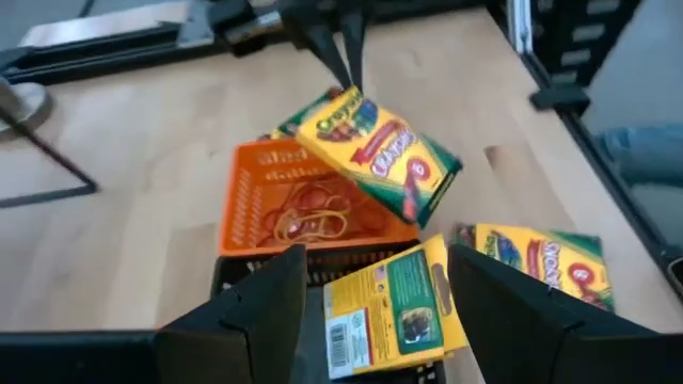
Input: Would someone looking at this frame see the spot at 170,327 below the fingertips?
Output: yes
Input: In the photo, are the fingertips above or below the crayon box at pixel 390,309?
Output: above
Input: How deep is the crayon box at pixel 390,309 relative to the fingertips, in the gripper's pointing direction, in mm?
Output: about 96 mm
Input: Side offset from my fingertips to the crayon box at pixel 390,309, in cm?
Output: right by 2.0 cm
